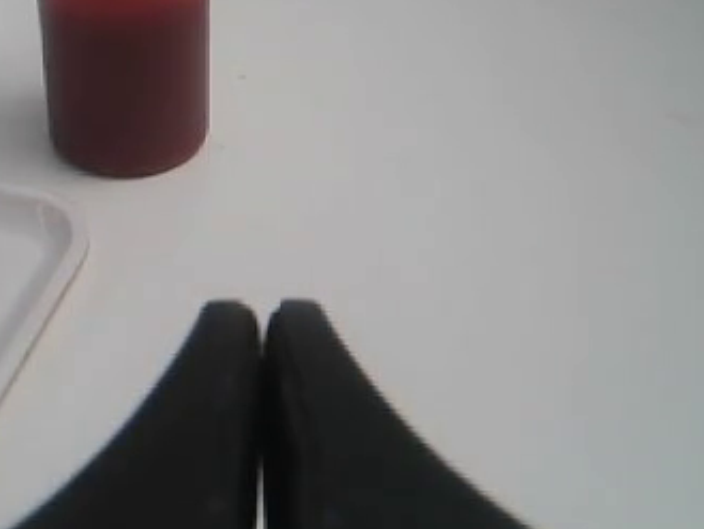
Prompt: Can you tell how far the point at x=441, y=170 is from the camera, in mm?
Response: 468 mm

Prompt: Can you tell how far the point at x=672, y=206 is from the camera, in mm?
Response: 463 mm

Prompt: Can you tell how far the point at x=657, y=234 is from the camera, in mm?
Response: 448 mm

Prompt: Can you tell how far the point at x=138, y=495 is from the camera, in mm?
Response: 77 mm

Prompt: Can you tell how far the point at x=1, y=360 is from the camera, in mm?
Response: 355 mm

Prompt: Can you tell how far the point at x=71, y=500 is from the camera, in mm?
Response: 76 mm

